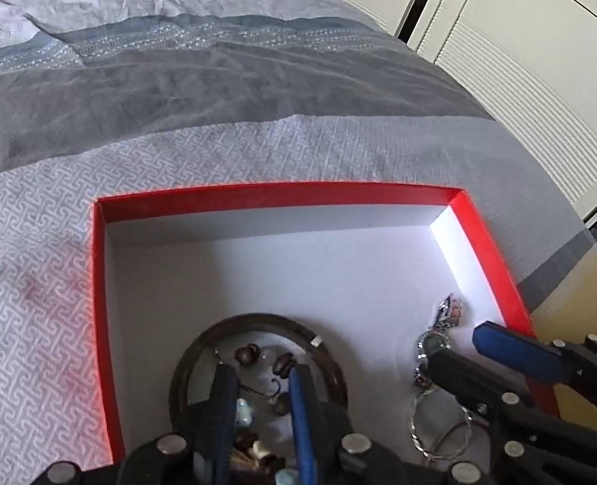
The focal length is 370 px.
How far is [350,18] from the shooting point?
523 millimetres

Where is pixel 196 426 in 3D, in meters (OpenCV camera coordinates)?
(-0.024, 0.044, 0.078)

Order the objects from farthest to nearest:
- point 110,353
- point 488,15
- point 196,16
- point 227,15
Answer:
point 488,15 → point 227,15 → point 196,16 → point 110,353

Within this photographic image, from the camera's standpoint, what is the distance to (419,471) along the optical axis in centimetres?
6.9

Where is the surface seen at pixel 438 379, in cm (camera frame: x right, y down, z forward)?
(6.6, 6.1, 15.0)

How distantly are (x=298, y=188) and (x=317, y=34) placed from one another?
1.188ft

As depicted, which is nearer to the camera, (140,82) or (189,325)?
(189,325)

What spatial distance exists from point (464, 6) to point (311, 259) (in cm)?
126.1

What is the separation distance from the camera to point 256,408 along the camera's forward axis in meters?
0.137

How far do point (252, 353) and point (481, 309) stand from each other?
143mm

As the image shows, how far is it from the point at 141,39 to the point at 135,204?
0.267 m

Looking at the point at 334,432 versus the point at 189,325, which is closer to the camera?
the point at 334,432

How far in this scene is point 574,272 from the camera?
0.916 feet

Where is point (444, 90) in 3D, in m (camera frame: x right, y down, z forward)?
(0.191, -0.198, 0.417)

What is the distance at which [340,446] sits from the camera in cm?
7.4

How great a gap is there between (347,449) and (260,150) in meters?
0.190

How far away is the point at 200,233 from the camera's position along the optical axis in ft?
0.549

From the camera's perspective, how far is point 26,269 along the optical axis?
13.7 centimetres

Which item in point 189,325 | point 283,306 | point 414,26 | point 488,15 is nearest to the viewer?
point 189,325

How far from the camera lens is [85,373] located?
122 millimetres

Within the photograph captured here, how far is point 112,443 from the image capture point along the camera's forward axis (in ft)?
0.285

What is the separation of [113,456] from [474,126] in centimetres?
43.9

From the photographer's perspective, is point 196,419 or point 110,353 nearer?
point 196,419
